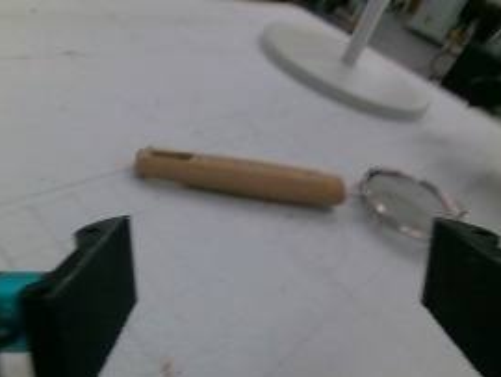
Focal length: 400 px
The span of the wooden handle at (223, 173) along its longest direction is 12.0 cm.
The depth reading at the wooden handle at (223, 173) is 22.0 cm.
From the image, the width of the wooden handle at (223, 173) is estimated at 2.0 cm.
